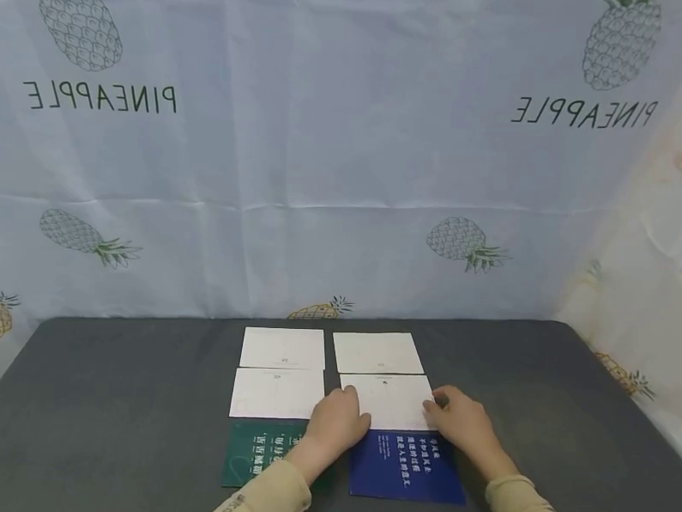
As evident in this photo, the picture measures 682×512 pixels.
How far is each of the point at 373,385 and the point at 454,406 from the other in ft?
0.44

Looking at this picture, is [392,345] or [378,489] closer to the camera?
[378,489]

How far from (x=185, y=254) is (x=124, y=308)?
200mm

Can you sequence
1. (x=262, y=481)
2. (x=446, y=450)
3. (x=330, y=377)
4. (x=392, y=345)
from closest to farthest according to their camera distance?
(x=262, y=481)
(x=446, y=450)
(x=330, y=377)
(x=392, y=345)

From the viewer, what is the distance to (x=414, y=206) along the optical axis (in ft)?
2.05

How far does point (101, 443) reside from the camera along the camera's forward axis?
0.51m

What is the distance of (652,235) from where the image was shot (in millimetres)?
625

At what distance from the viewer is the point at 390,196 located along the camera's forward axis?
1.987 ft

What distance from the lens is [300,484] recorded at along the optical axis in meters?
0.41

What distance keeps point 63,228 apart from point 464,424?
64.8cm

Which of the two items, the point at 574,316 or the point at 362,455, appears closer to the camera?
the point at 362,455

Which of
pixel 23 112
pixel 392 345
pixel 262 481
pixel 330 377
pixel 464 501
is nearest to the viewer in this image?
pixel 262 481

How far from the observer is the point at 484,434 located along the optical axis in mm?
510

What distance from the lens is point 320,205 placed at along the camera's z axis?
0.59 meters

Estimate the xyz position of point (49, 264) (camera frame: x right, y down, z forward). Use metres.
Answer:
(-0.489, 0.017, 0.606)

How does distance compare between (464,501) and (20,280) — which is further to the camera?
(20,280)

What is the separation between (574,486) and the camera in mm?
544

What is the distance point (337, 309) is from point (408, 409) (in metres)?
0.22

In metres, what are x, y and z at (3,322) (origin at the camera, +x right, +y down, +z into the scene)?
(-0.643, 0.142, 0.678)

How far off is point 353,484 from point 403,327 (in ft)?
1.05

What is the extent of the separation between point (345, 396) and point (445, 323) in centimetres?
32.8

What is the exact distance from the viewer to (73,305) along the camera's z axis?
67.6cm

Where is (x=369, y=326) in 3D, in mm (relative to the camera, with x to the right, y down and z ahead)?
(52, 146, 750)
